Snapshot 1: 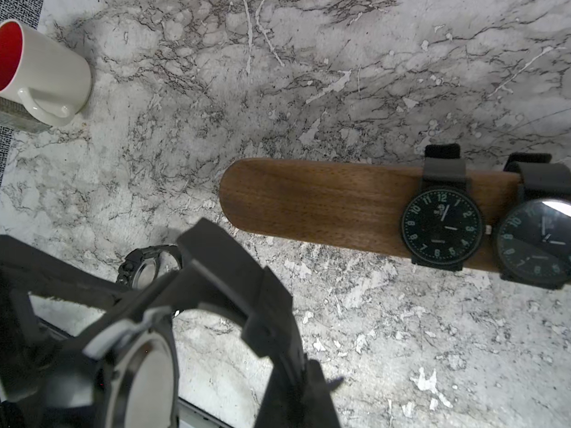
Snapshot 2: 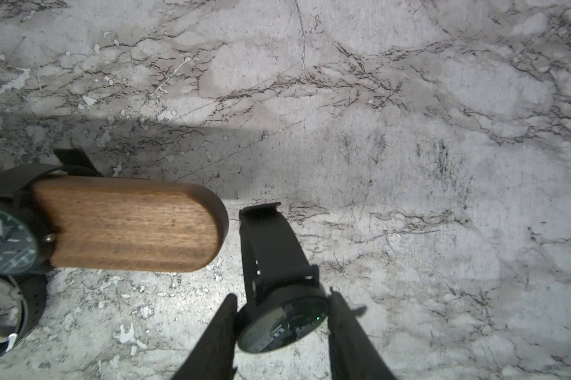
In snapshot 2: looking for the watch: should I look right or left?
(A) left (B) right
A
